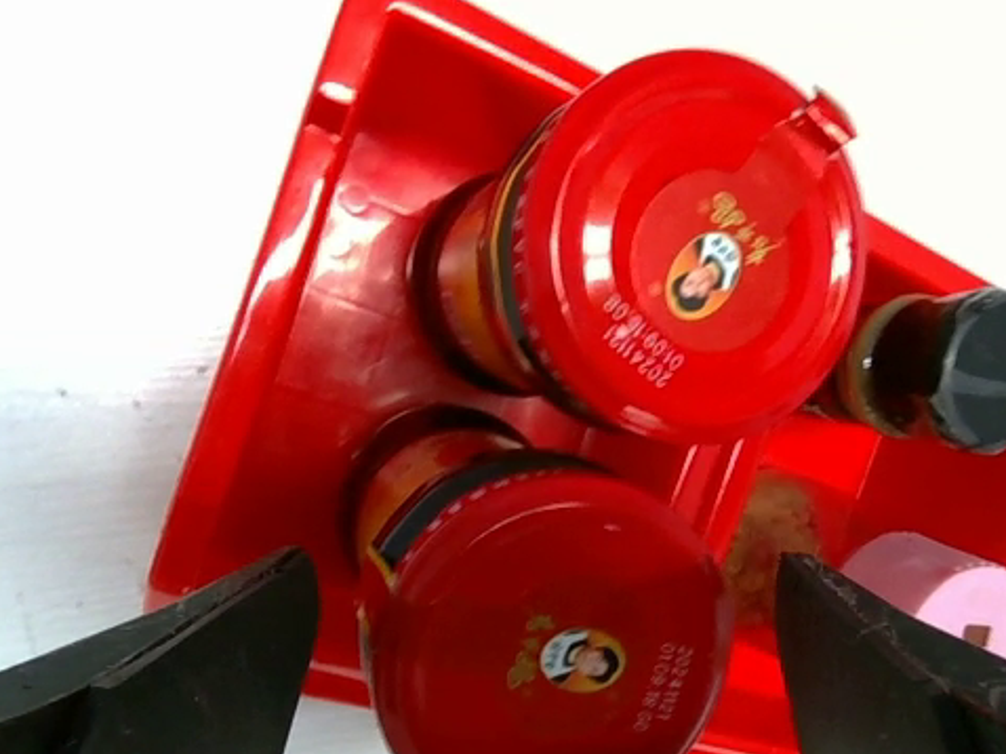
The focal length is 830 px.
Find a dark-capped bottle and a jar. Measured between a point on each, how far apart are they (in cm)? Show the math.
Dark-capped bottle: pixel (954, 369), depth ≈ 19.4 cm
Jar: pixel (655, 274), depth ≈ 13.3 cm
Offset in the image plane ≈ 7.7 cm
Depth offset = 19.4 − 13.3 = 6.1 cm
Distance = √(offset in the image plane² + depth offset²) = √(7.7² + 6.1²) = 9.8 cm
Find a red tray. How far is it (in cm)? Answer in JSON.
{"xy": [430, 89], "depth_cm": 19.4}
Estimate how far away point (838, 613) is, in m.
0.113
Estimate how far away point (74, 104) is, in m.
0.218
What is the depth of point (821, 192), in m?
0.140
